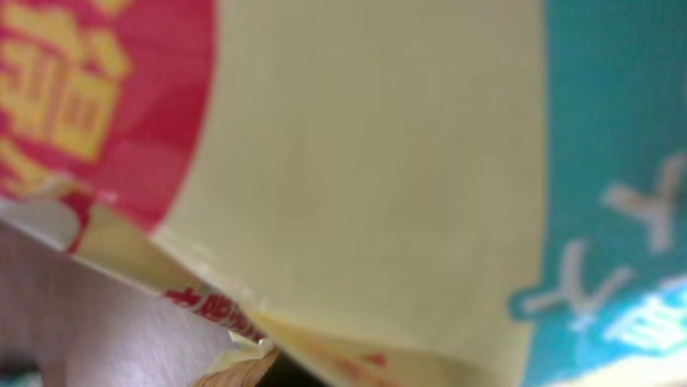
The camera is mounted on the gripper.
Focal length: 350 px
Looking through the camera, the surface at <16, 248> is about 282 millimetres away.
In the real scene, the surface at <85, 302> and the surface at <16, 248> are separated by 82 millimetres, point to point.
The picture puts the surface at <64, 334> at a depth of 265 millimetres.
